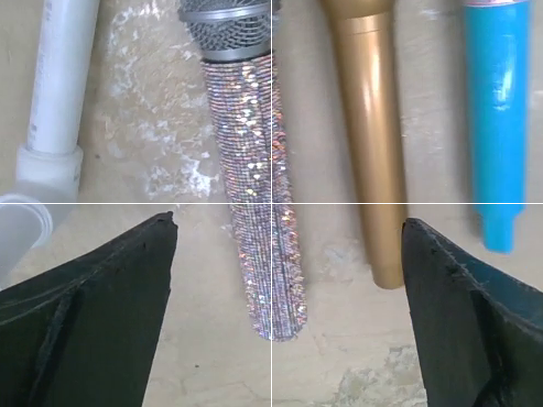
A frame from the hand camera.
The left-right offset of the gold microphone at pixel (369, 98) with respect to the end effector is 37mm to the right.
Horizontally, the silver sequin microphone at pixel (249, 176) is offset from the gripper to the left.
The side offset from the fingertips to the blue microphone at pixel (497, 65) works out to 106mm to the right.
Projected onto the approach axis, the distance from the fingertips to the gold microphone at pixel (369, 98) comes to 105mm.
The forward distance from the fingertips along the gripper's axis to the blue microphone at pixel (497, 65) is 118mm.
